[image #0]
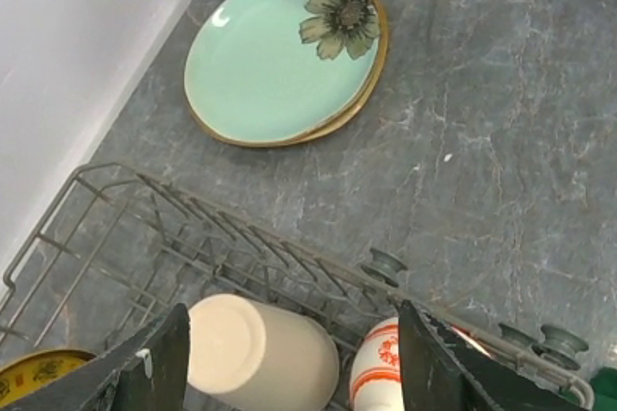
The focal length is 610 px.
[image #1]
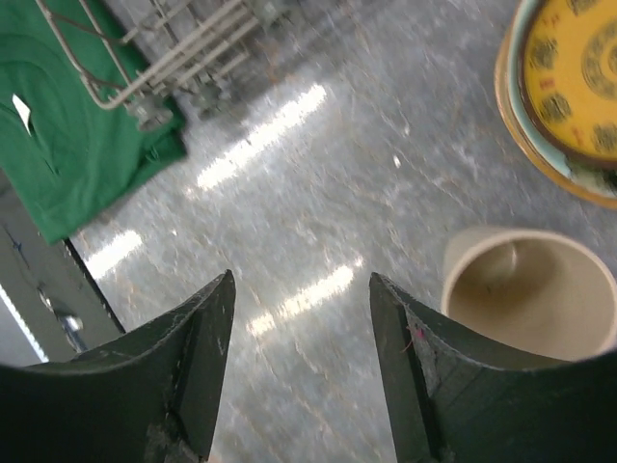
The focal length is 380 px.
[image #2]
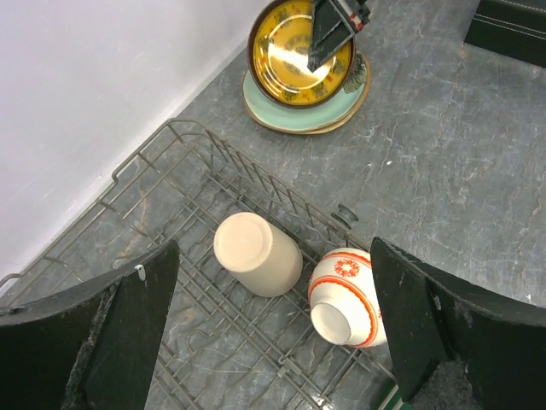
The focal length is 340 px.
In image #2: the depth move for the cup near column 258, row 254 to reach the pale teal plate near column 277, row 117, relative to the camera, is farther
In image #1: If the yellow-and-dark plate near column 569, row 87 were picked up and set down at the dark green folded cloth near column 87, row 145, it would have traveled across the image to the left.
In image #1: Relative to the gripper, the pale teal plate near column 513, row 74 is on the right.
